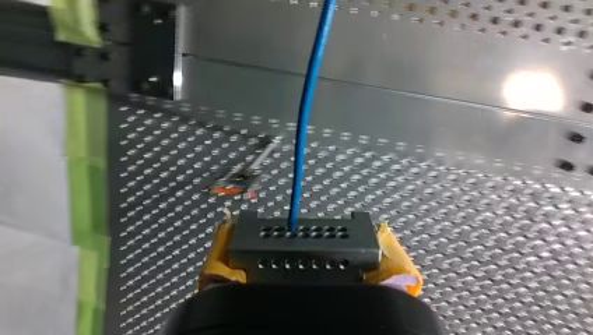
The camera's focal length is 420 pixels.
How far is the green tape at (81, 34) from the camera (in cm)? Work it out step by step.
Physical size: about 4.9 cm
Edge pixels: (53, 23), (97, 23)
Size in the image = 97 - 53 = 44 px
Depth = focal length * physical size / size in the image = 420 * 4.9 / 44 = 46.8 cm
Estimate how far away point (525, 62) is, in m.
0.408
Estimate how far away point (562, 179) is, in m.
0.437
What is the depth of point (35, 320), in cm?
61.1
